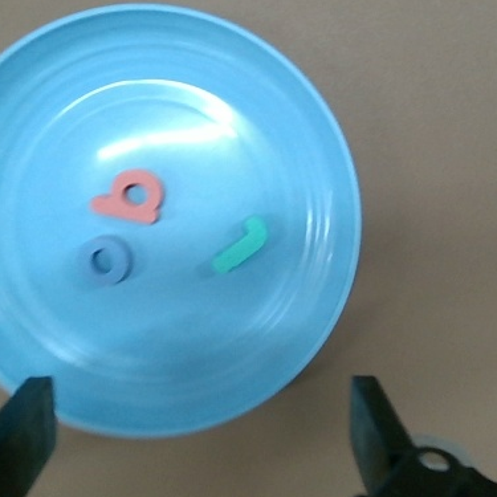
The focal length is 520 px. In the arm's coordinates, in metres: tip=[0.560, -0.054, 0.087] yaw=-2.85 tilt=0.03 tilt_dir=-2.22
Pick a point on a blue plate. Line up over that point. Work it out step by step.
Blue plate: at (7, 134)
Spot straight below the gripper: (211, 306)
Offset right in the image: about -0.094 m
Offset up in the image: about 0.087 m
Image right, in the arm's axes = (cos(yaw), sin(yaw)) = (cos(-2.85), sin(-2.85)) = (-0.958, -0.287)
Image up, in the arm's axes = (-sin(yaw), cos(yaw)) = (0.287, -0.958)
Move = offset right * image right + offset up * image up = -0.094 * (-0.958, -0.287) + 0.087 * (0.287, -0.958) = (0.115, -0.056) m
New position = tip + move = (0.560, -0.054) + (0.115, -0.056) = (0.675, -0.110) m
Length of the move = sqrt(0.115^2 + (-0.056)^2) = 0.128 m
Lined up before the move (within 0.02 m)? 0.128 >= 0.02, so no
